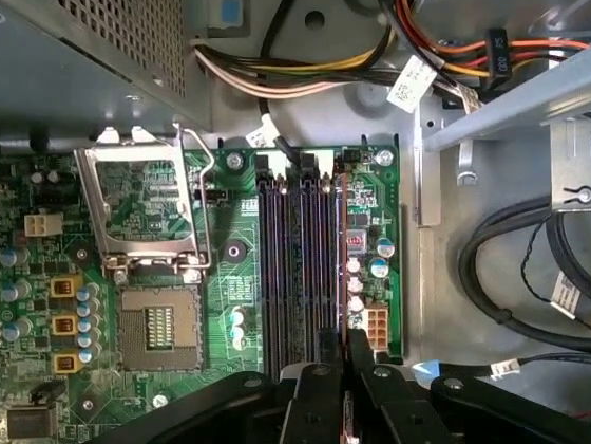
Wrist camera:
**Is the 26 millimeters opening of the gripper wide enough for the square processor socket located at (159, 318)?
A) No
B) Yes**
A

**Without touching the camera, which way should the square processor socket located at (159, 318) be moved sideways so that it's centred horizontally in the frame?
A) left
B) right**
B

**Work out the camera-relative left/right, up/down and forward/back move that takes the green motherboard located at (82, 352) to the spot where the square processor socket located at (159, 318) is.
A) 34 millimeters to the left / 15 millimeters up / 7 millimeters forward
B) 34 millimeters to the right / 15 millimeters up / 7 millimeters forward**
B

